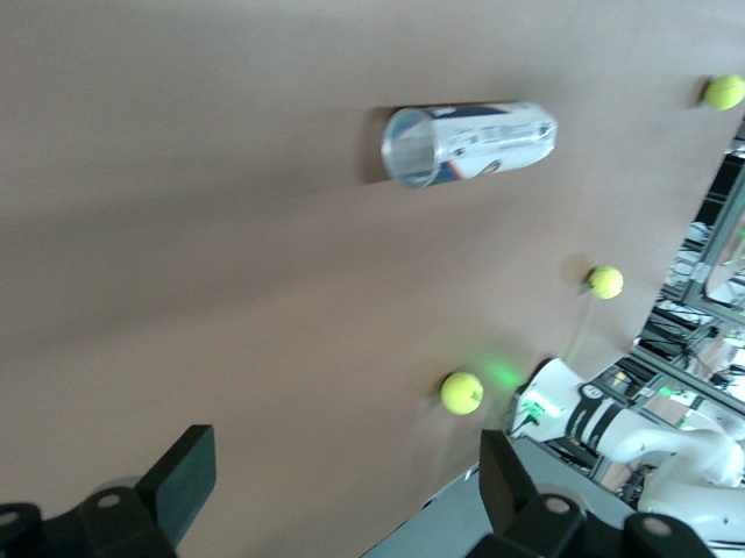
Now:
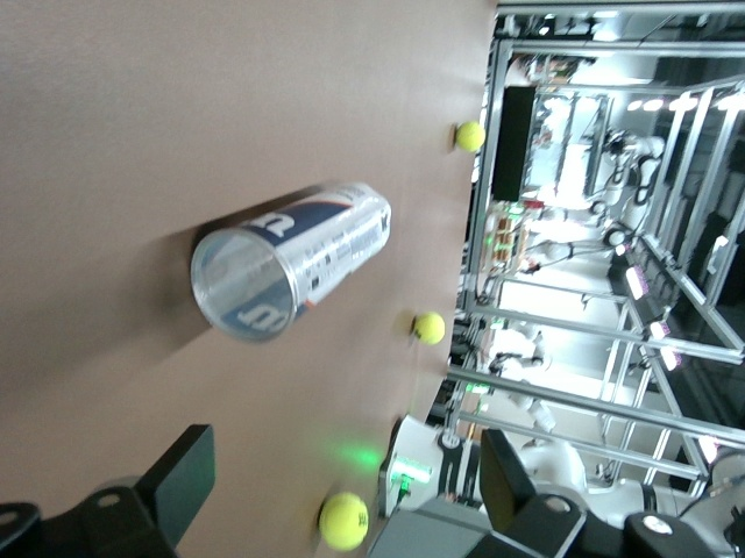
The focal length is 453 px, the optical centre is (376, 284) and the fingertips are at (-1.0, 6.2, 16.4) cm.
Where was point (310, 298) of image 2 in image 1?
[453, 163]
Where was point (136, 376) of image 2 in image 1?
[338, 188]
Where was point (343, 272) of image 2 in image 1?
[489, 157]
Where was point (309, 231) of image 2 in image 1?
[462, 118]
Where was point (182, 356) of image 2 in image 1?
[368, 188]
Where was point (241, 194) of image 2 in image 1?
[432, 91]
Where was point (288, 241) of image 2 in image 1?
[441, 119]
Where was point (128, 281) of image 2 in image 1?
[346, 129]
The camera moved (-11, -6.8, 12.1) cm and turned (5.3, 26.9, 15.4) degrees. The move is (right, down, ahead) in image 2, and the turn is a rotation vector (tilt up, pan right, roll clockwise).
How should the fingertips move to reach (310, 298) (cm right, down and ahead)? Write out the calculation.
Same point in image 1: (453, 163)
Lens distortion: small
Without the rotation = (453, 163) rotated by (-5.3, -26.9, -15.4) degrees = (207, 216)
Disparity in x = 207 - 310 = -103 px
Pixels from centre = 207 - 376 = -169 px
Depth = (focal length · move right - pixels from centre · move ahead) / disparity = (453 · (-11) - (-169) · 12.1) / (-103) = (-4983 - (-2044.9)) / (-103) = -2938.1 / (-103) = 28.5 cm
Right of the camera = (x - centre x) · depth / focal length = (310 - 376) · 28.5 / 453 = -4.2 cm
Down from the camera = (y - centre y) · depth / focal length = (298 - 284) · 28.5 / 453 = 0.9 cm
Offset = (right, down, depth) - fingertips = (-4.2, 0.9, 28.5) - (-1.0, 6.2, 16.4) = (-3.2, -5.3, 12.1) cm
Between the fingers? no
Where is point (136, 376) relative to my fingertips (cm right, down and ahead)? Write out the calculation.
Same point in image 1: (338, 188)
Lens distortion: small
Without the rotation = (338, 188) rotated by (-5.3, -26.9, -15.4) degrees = (77, 266)
Disparity in y = 266 - 376 = -110 px
Pixels from centre = 266 - 284 = -18 px
Depth = (focal length · move down - pixels from centre · move ahead) / disparity = (453 · (-6.8) - (-18) · 12.1) / (-110) = (-3080.4 - (-217.8)) / (-110) = -2862.6 / (-110) = 26.0 cm
Right of the camera = (x - centre x) · depth / focal length = (136 - 376) · 26.0 / 453 = -13.8 cm
Down from the camera = (y - centre y) · depth / focal length = (376 - 284) · 26.0 / 453 = 5.3 cm
Offset = (right, down, depth) - fingertips = (-13.8, 5.3, 26.0) - (-1.0, 6.2, 16.4) = (-12.8, -0.9, 9.6) cm
Between the fingers? no
